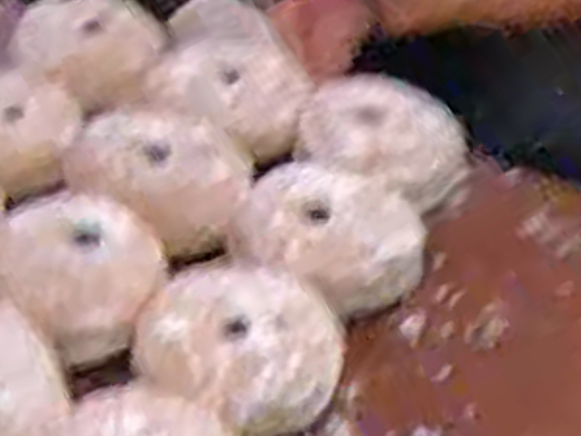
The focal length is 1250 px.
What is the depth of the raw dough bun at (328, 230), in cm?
60.2
